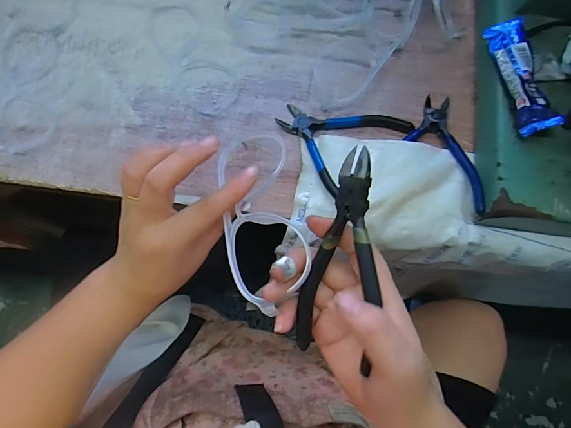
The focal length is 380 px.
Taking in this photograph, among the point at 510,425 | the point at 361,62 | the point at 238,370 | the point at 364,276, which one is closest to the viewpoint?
the point at 364,276

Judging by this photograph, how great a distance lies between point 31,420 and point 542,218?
1.399 feet

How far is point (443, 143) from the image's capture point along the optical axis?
36.8 centimetres

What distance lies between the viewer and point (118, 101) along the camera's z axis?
371 mm

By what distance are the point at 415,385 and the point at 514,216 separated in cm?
19.3

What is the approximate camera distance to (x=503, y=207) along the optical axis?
0.317m

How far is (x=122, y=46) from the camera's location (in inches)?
15.25

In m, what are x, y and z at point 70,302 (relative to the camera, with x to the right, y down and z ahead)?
(-0.161, 0.067, 0.284)

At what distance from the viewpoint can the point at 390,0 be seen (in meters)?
0.410

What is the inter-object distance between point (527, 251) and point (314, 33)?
0.297 m

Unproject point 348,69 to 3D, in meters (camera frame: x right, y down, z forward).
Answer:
(0.064, -0.145, 0.388)

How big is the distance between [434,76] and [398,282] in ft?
1.036

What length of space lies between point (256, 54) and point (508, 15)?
0.241 metres

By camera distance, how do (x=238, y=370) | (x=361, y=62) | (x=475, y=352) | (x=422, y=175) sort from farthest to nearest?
(x=475, y=352) > (x=238, y=370) > (x=361, y=62) > (x=422, y=175)

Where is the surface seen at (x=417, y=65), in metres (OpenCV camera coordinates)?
(0.135, -0.151, 0.394)

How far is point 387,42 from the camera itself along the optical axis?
0.387 m

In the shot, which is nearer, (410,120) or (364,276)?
(364,276)

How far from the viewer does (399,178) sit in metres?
0.346

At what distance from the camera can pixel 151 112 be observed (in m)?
0.369

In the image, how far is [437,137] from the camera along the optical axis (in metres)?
0.371

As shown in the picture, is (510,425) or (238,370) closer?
(238,370)

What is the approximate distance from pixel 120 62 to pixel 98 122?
0.220ft

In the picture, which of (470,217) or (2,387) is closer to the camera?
(2,387)
